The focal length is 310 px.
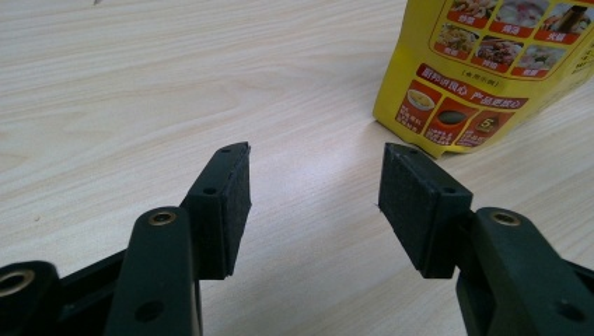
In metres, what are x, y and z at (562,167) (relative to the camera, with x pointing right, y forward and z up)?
(0.160, 0.182, 0.001)

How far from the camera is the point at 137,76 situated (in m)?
0.196

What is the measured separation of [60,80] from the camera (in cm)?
18.9

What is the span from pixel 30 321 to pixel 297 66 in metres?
0.195

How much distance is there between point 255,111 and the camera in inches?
7.36

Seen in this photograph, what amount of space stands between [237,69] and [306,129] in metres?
0.068

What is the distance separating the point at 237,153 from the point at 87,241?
9.2cm

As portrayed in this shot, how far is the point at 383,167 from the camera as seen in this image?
0.115m

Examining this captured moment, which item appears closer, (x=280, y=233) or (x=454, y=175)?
(x=280, y=233)

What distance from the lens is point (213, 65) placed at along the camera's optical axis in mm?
207

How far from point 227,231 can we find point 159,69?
165mm

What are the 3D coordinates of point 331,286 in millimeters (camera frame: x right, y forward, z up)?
(15, 134, -52)

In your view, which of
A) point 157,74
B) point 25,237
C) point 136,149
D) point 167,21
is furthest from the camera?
point 167,21

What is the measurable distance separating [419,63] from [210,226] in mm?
123

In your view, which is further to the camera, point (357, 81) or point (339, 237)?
point (357, 81)

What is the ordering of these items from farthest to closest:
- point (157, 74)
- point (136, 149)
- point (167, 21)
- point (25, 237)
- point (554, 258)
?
1. point (167, 21)
2. point (157, 74)
3. point (136, 149)
4. point (25, 237)
5. point (554, 258)

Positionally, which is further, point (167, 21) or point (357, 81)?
point (167, 21)

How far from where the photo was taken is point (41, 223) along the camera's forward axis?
0.139 m

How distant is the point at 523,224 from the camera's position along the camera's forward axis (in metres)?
0.069

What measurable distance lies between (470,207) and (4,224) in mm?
187

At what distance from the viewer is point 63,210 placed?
14.3cm

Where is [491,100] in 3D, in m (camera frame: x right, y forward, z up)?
(0.087, 0.136, 0.031)

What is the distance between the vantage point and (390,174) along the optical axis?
10.5 centimetres
